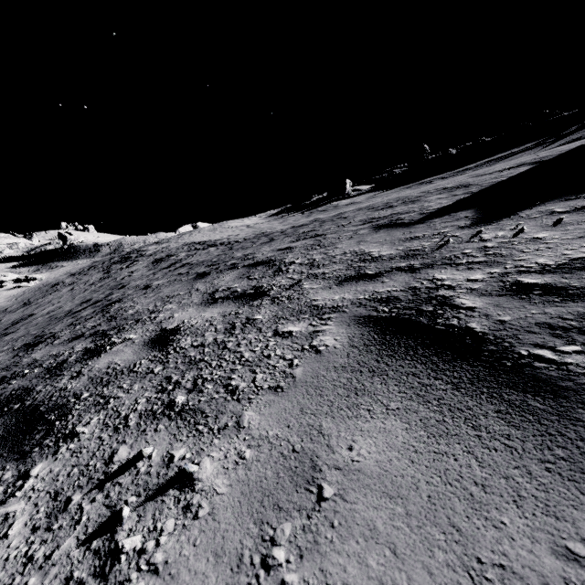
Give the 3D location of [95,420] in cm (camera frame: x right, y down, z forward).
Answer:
(-113, 74, 168)

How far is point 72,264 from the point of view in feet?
146

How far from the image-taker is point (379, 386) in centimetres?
124

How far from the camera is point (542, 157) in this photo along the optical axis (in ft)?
29.3

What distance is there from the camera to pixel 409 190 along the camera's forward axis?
68.9ft

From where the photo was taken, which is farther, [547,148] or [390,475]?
[547,148]

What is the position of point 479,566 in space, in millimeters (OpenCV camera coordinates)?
(389, 570, 609)

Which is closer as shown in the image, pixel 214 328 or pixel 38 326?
pixel 214 328

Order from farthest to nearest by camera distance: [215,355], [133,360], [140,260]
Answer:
1. [140,260]
2. [133,360]
3. [215,355]

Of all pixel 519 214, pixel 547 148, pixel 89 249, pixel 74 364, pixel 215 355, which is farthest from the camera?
pixel 89 249

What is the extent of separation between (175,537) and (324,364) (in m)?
0.91

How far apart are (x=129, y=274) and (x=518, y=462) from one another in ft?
59.8

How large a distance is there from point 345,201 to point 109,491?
124ft

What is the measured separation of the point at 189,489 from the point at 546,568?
975mm

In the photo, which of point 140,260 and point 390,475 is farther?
point 140,260

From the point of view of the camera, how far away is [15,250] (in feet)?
205

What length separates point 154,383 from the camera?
6.32ft

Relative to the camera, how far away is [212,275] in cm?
596

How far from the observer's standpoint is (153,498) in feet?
3.37

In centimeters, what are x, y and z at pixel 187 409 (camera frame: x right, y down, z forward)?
(-54, 60, 151)

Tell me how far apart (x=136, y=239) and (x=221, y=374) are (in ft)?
200

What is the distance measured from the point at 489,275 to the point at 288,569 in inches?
79.9

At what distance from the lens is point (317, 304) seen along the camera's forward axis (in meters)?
2.46
